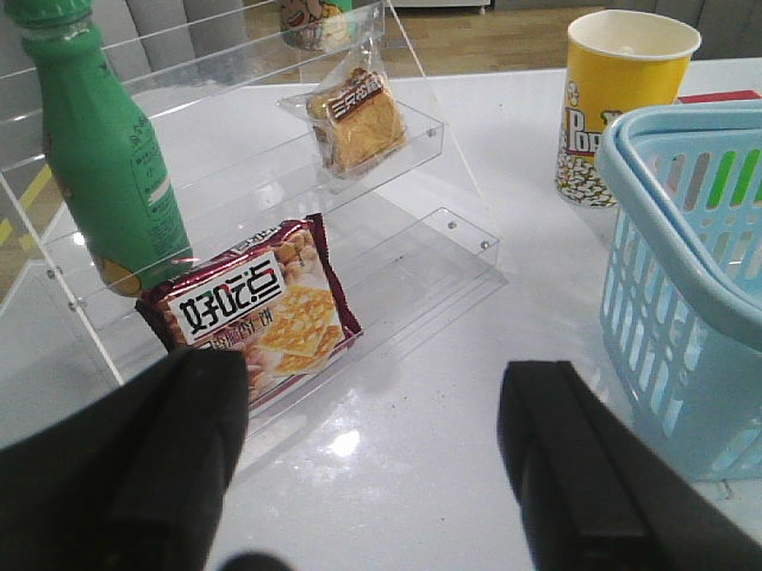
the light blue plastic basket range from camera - 353 millimeters
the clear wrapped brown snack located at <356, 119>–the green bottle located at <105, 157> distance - 213 millimeters
